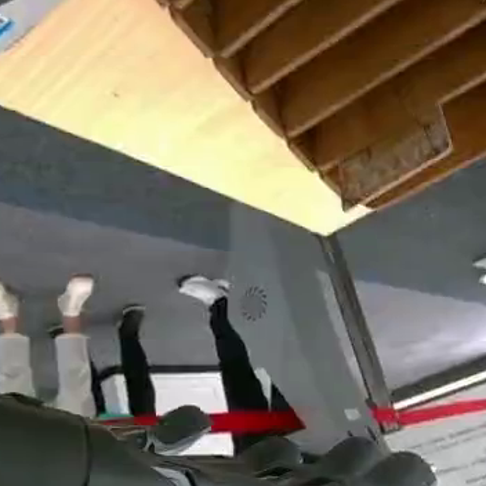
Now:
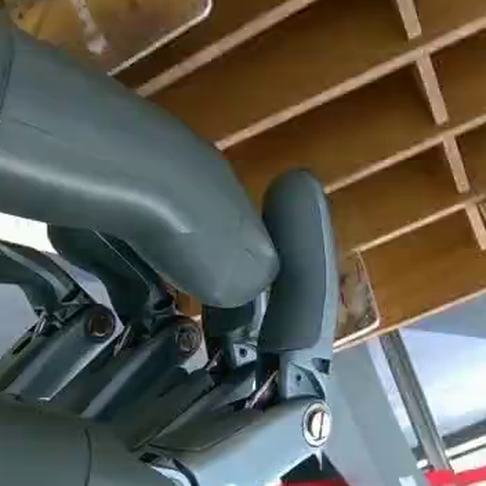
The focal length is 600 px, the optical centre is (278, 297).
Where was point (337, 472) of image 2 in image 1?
[286, 404]
